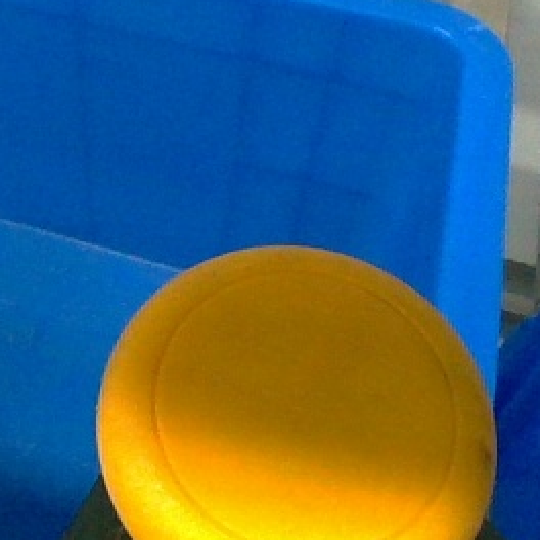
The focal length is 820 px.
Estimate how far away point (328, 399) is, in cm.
7.4
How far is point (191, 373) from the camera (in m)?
0.075
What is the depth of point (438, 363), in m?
0.077
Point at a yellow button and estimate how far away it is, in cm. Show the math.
Position in the image: (295, 420)
Edge pixels: (99, 439), (493, 439)
Span in the image = 493 - 99 = 394 px
True span ≈ 3.6 cm
Depth = focal length × true span / span in the image = 820 × 3.6 / 394 = 7.5 cm
